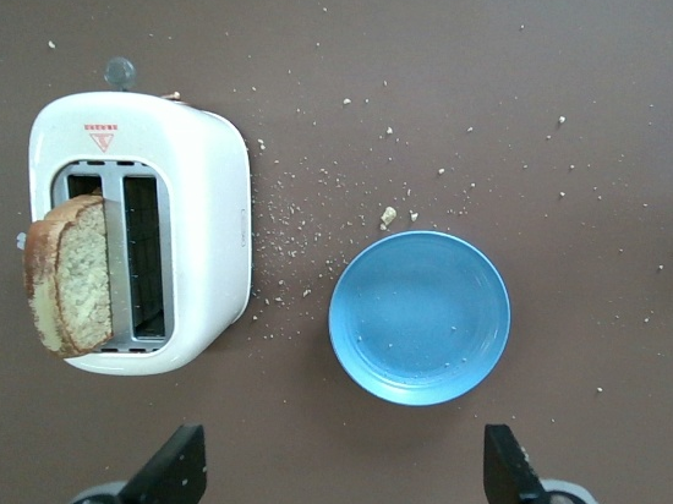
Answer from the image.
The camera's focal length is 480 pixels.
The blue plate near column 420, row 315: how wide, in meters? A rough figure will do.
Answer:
0.20
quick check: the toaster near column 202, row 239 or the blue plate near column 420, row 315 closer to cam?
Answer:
toaster
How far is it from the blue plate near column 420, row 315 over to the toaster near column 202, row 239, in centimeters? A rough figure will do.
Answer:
26
